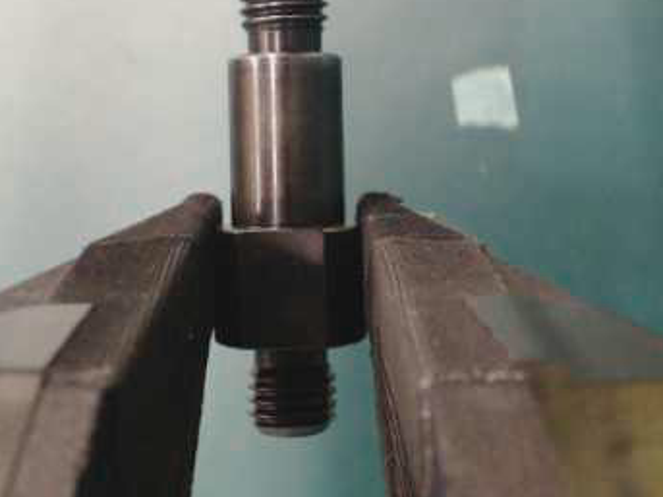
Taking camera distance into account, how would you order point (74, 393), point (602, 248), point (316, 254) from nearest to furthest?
point (74, 393), point (316, 254), point (602, 248)

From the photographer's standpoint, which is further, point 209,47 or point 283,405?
point 209,47

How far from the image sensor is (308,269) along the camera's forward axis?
0.153 meters

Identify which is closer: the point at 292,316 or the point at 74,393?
the point at 74,393

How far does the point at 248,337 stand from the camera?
15.4 centimetres

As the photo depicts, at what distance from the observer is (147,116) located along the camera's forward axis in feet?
0.769

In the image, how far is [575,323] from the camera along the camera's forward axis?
0.096 meters

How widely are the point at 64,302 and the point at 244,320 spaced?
2.03 inches

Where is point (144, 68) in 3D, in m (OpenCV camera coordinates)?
(-0.036, -0.034, 0.237)

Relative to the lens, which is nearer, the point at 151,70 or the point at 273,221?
the point at 273,221

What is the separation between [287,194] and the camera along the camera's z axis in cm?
15.4

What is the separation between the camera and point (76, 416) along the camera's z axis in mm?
76

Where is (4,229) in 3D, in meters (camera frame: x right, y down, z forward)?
(-0.061, -0.004, 0.234)

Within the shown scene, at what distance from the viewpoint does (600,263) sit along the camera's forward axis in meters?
0.214

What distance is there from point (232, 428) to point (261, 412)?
0.167 feet

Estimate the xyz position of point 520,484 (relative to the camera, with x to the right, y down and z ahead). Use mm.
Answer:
(11, 13, 71)

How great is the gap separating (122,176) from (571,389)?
0.165 meters

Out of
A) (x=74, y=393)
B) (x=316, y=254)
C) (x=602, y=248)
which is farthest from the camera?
(x=602, y=248)

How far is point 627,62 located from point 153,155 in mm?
87

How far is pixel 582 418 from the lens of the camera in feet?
0.247

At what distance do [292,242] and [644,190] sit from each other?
0.086 metres

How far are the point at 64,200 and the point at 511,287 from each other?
0.140 m

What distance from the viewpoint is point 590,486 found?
7.0 cm
